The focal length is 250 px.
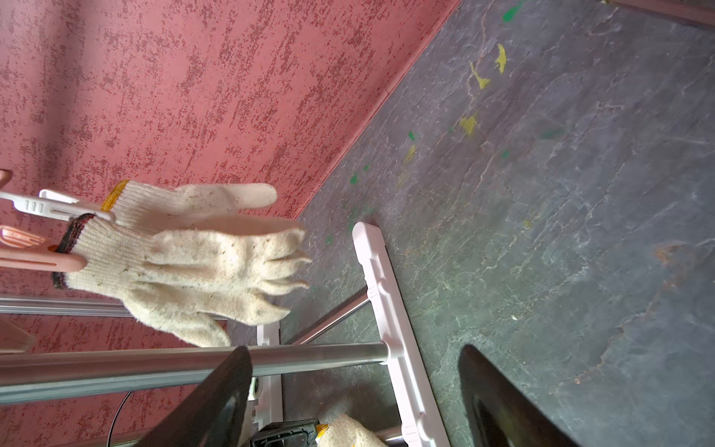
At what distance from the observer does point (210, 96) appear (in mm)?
457

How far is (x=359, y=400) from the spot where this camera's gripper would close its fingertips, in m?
0.369

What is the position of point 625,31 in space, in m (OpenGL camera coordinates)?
(0.286, 0.183, -0.262)

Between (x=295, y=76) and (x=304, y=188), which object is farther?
(x=304, y=188)

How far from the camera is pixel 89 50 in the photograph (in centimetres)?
36.9

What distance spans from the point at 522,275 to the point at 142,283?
382mm

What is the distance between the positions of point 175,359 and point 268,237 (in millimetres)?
110

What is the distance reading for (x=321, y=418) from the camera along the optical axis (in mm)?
446

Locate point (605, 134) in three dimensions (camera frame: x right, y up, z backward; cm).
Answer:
(25.7, 7.9, -25.4)

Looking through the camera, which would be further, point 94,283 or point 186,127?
point 186,127

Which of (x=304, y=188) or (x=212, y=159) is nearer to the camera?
(x=212, y=159)

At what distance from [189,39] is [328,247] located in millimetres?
416

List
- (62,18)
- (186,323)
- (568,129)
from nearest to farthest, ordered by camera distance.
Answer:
(186,323) < (568,129) < (62,18)

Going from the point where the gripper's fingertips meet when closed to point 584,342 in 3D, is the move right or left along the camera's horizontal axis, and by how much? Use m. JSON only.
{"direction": "right", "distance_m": 0.212}

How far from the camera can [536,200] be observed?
285 mm

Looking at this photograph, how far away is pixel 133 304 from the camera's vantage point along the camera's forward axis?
0.224m

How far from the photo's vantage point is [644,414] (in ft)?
0.642

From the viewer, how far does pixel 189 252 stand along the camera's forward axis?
22.9 cm

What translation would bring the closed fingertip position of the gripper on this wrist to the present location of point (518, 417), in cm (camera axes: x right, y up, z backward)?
(4.1, 0.4, 3.3)

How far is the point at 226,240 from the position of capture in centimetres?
23.4

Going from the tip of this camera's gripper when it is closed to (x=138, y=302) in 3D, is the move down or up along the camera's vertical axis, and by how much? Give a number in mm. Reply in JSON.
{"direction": "down", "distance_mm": 20}

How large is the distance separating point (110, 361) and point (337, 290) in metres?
0.372

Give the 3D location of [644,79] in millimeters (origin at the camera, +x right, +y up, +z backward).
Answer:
(283, 125, -242)

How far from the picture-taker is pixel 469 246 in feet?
1.075

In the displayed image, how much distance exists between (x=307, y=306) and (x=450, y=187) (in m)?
0.384

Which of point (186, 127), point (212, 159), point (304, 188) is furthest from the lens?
point (304, 188)

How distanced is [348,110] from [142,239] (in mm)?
449
